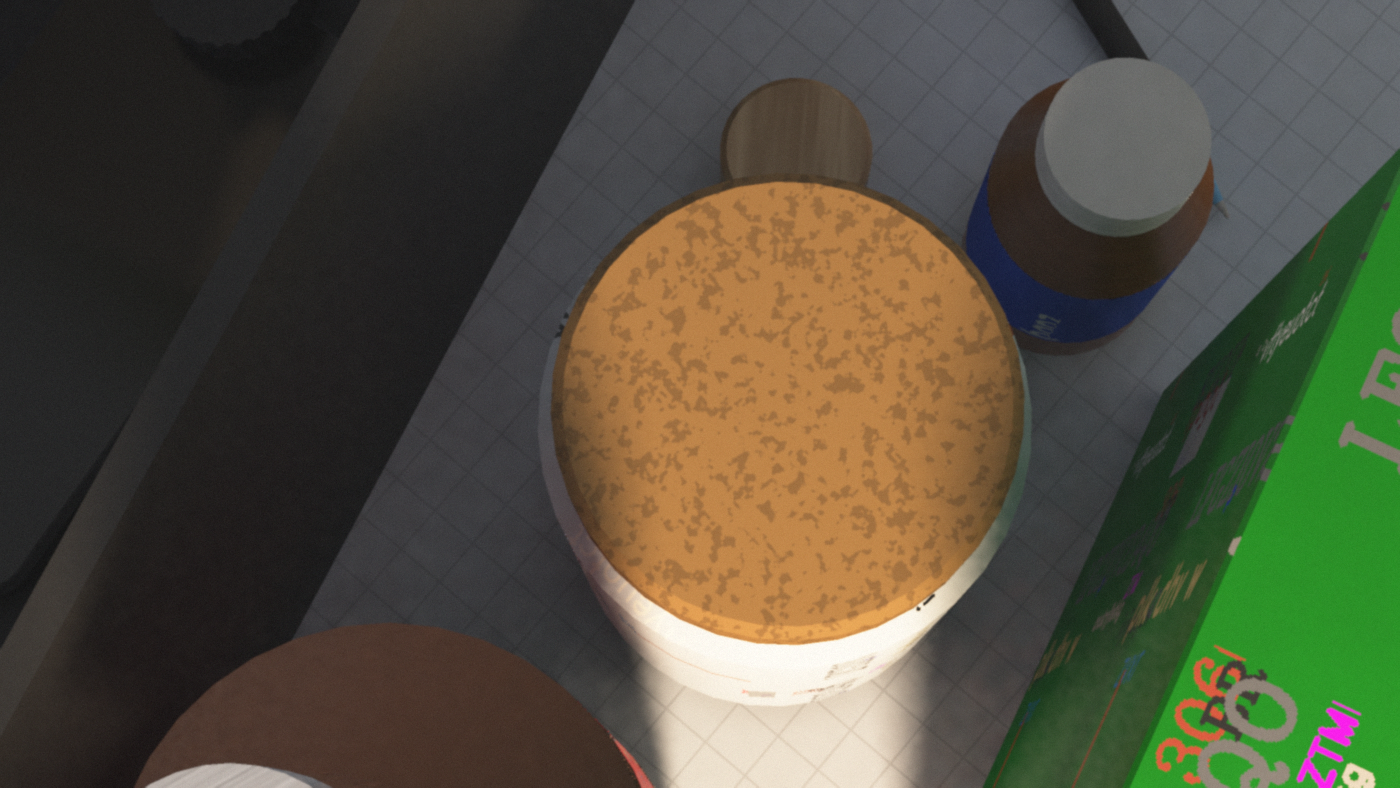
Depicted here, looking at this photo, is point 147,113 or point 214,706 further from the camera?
point 147,113

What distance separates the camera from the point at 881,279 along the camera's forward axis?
41.6 cm

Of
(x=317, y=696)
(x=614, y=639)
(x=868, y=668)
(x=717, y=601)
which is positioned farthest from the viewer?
(x=614, y=639)

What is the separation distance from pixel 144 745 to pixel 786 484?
0.135 metres

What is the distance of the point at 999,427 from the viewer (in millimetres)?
412

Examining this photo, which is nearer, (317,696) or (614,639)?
(317,696)

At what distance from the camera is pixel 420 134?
44.3cm

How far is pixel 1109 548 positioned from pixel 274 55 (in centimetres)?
20.6

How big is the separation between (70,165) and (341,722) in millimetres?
263

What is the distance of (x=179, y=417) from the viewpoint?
0.385 m

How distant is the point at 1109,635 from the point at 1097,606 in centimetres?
4.3

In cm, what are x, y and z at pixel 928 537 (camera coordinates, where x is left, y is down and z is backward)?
(-3.6, 2.3, -40.9)

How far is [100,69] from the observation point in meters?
0.558

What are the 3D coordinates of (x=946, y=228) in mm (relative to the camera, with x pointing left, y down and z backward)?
(-53, -36, -562)

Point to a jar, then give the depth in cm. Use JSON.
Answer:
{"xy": [783, 434], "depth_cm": 41.2}

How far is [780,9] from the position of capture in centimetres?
57.1

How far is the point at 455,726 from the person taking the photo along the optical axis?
331 mm

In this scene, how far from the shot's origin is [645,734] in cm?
54.4
